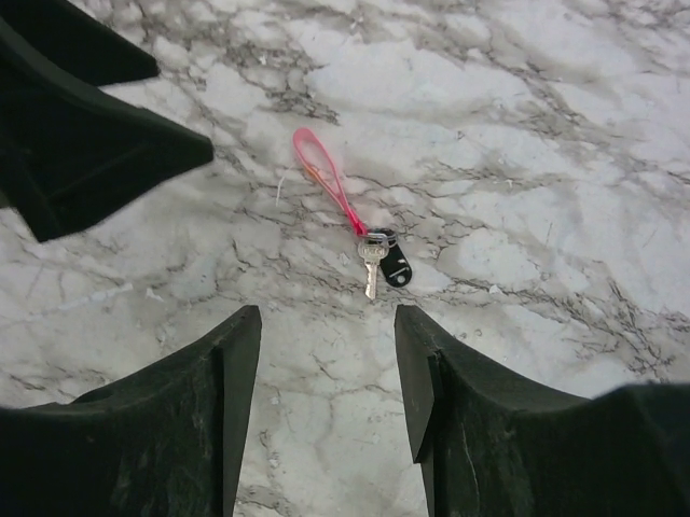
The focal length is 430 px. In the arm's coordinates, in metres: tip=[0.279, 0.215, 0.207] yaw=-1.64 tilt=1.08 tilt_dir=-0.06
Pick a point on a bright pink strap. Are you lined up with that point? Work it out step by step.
Bright pink strap: pixel (303, 137)
Where the gripper would land, going straight down: (341, 331)
Offset right in the image ≈ -0.030 m
Offset up in the image ≈ 0.163 m
Image right, in the arm's axes = (cos(yaw), sin(yaw)) = (cos(-1.64), sin(-1.64)) = (-0.069, -0.998)
Image up, in the arm's axes = (-sin(yaw), cos(yaw)) = (0.998, -0.069)
Move = offset right × image right + offset up × image up = -0.030 × (-0.069, -0.998) + 0.163 × (0.998, -0.069) = (0.165, 0.019) m
Target = tip + move = (0.279, 0.215) + (0.165, 0.019) = (0.444, 0.234) m
Distance to move = √(0.165² + 0.019²) = 0.166 m
Lined up (within 0.02 m)? 0.166 ≥ 0.02, so no
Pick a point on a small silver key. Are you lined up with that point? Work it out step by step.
Small silver key: pixel (372, 252)
Where the gripper would land, going straight down: (341, 331)
Offset right in the image ≈ 0.026 m
Offset up in the image ≈ 0.063 m
Image right, in the arm's axes = (cos(yaw), sin(yaw)) = (cos(-1.64), sin(-1.64)) = (-0.069, -0.998)
Image up, in the arm's axes = (-sin(yaw), cos(yaw)) = (0.998, -0.069)
Move = offset right × image right + offset up × image up = 0.026 × (-0.069, -0.998) + 0.063 × (0.998, -0.069) = (0.061, -0.030) m
Target = tip + move = (0.279, 0.215) + (0.061, -0.030) = (0.340, 0.185) m
Distance to move = √(0.061² + (-0.030)²) = 0.068 m
Lined up (within 0.02 m)? 0.068 ≥ 0.02, so no
